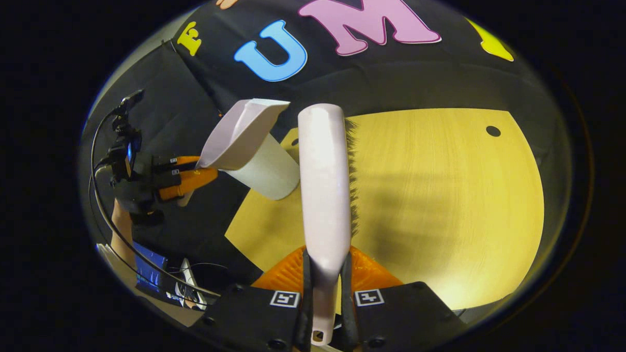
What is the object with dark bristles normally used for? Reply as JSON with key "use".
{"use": "sweeping up dust and debris"}
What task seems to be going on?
Sweeping a table clean
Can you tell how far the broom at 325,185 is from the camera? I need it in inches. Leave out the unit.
4.2
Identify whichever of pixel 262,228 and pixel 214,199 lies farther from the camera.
pixel 214,199
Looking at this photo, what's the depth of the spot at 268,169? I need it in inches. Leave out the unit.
18.4
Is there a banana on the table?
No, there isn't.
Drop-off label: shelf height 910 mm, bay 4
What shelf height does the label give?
910 mm
